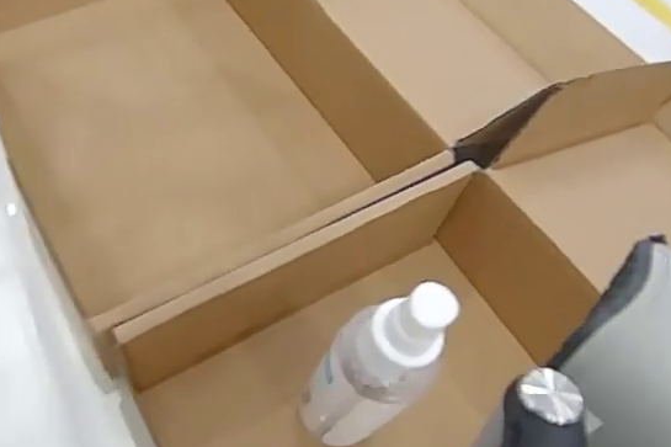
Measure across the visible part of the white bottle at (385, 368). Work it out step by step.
Real span ~ 4.0 cm
Endpoints: (349, 322), (413, 403)
Span in pixels = sqrt((413 - 349)**2 + (403 - 322)**2) = 103 px
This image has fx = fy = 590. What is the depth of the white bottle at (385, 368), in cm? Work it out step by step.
Distance from the camera = focal length * real span / span in pixels = 590 * 4.0 / 103 = 22.9 cm
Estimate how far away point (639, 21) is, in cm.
149.6
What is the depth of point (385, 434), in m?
0.300
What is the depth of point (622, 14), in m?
1.506
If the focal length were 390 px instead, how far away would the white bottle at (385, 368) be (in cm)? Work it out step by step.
Distance from the camera = focal length * real span / span in pixels = 390 * 4.0 / 103 = 15.1 cm
